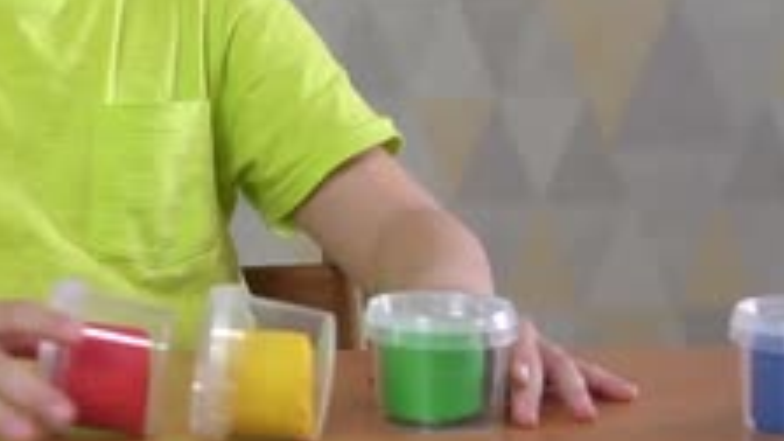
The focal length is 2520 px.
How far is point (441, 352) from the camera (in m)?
1.08
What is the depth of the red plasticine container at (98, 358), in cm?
104.1
